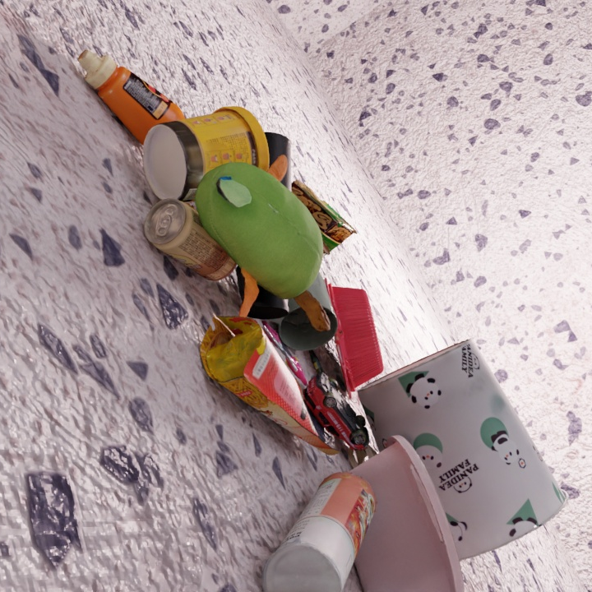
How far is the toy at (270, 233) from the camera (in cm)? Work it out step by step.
Edge pixels: (246, 163), (318, 331)
Real size across the view: about 21.1 cm
Size in pixels = sqrt((318 - 246)^2 + (331 - 163)^2) = 183 px
Focal length: about 750 px
Distance from the camera = focal length * real size / size in pixels = 750 * 21.1 / 183 = 86.5 cm
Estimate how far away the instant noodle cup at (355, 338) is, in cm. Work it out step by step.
Edge pixels: (329, 283), (353, 392)
Real size across the view: about 17.3 cm
Size in pixels = sqrt((353 - 329)^2 + (392 - 283)^2) = 112 px
Distance from the camera = focal length * real size / size in pixels = 750 * 17.3 / 112 = 115.8 cm
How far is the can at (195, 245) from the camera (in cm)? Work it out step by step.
Edge pixels: (149, 210), (234, 267)
Real size across the view: about 11.7 cm
Size in pixels = sqrt((234 - 149)^2 + (267 - 210)^2) = 102 px
Distance from the camera = focal length * real size / size in pixels = 750 * 11.7 / 102 = 86.0 cm
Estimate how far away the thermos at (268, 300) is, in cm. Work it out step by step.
Edge pixels: (268, 132), (263, 321)
Real size across the view: about 24.7 cm
Size in pixels = sqrt((268 - 263)^2 + (321 - 132)^2) = 189 px
Distance from the camera = focal length * real size / size in pixels = 750 * 24.7 / 189 = 98.0 cm
